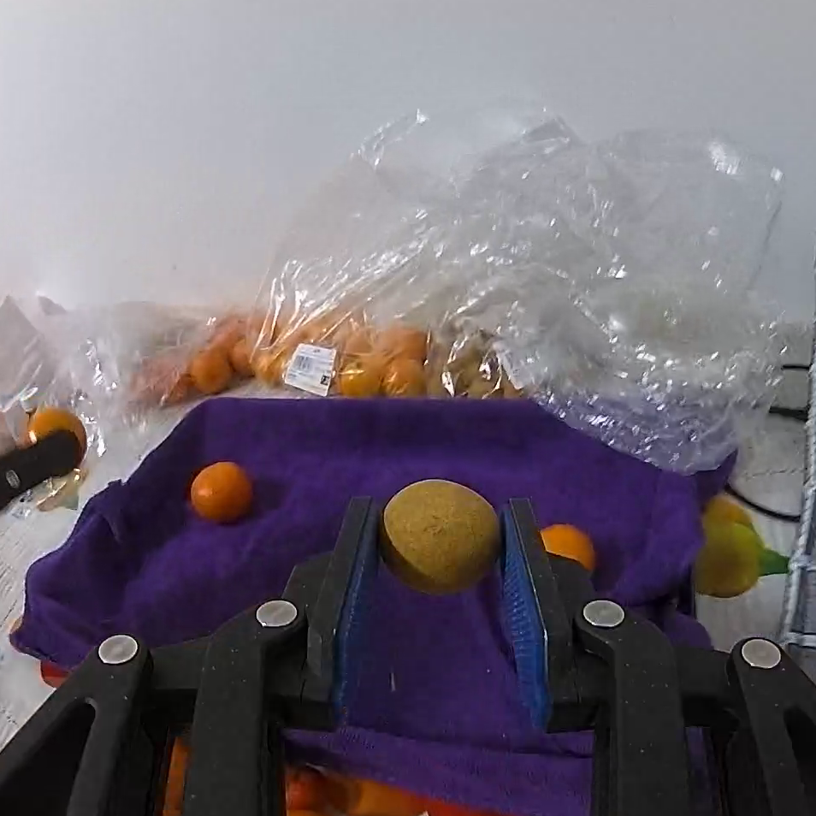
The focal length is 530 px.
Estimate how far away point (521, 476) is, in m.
0.294
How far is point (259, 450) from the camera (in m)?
0.354
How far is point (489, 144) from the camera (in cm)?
39.8
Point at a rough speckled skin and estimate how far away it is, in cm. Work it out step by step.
Location: (439, 535)
Opposite edges: (441, 480), (441, 593)
Apparent size = 593 − 480 = 113 px
Real size ≈ 2.5 cm
Depth = focal length × real size / apparent size = 530 × 2.5 / 113 = 11.7 cm
